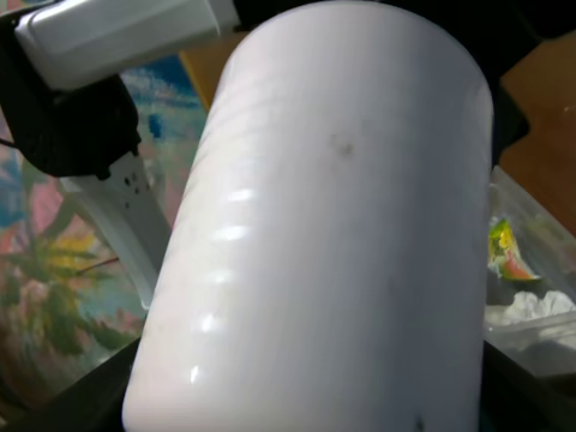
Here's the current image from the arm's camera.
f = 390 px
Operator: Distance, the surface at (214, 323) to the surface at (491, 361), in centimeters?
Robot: 6.5 centimeters.
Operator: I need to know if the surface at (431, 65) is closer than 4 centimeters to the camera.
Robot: No.
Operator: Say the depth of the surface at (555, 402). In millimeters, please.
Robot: 68 millimeters.
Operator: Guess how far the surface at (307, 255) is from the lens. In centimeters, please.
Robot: 6.3 centimeters.
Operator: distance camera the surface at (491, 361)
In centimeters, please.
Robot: 8.7 centimeters.
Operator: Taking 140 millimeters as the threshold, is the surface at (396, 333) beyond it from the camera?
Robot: No.
